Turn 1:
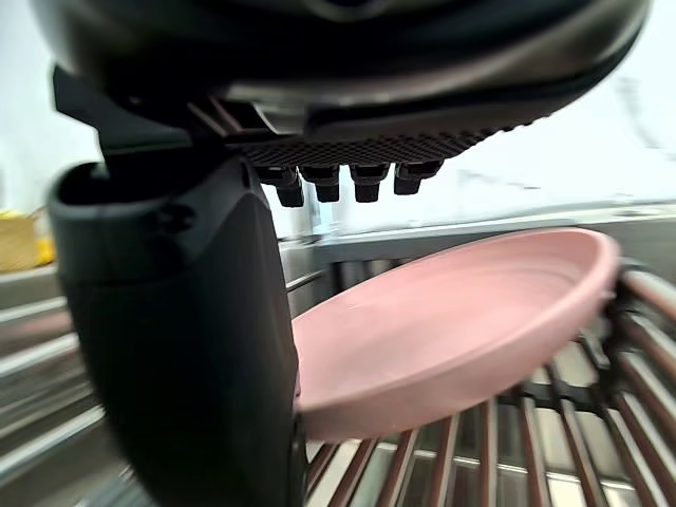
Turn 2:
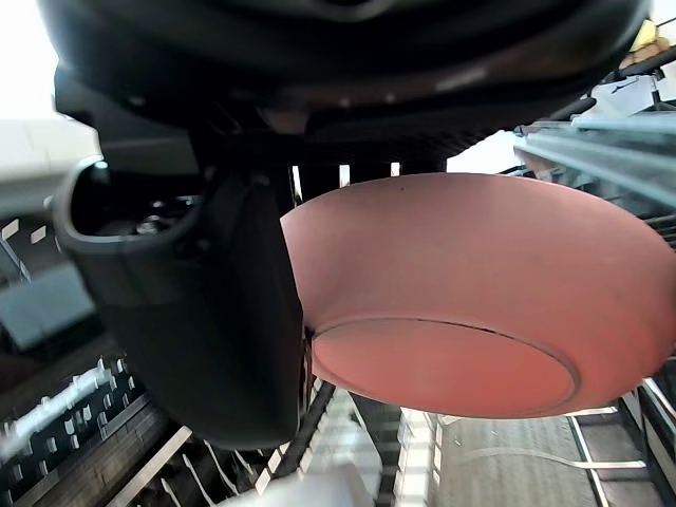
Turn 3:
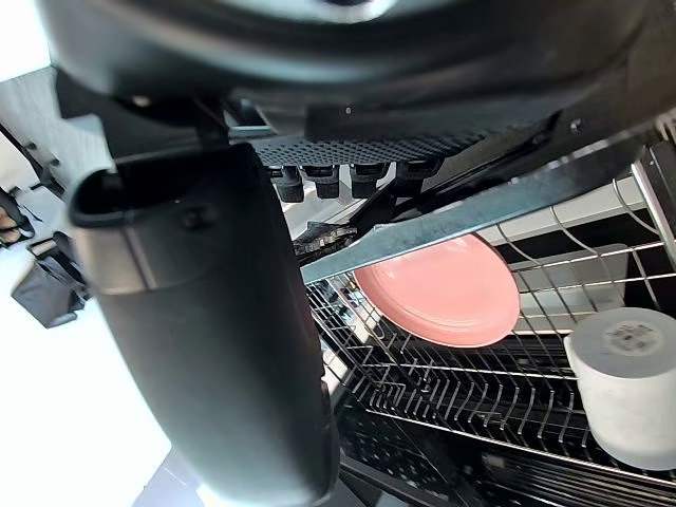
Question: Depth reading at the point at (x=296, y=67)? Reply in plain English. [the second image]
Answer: I'd estimate 46 millimetres.

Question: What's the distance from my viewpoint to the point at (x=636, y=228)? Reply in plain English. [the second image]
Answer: About 94 millimetres.

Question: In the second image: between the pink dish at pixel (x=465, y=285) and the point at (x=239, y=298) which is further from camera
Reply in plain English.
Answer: It would be the pink dish at pixel (x=465, y=285).

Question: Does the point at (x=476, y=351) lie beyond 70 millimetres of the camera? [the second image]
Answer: yes

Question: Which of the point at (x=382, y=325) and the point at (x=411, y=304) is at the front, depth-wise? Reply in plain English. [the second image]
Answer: the point at (x=411, y=304)

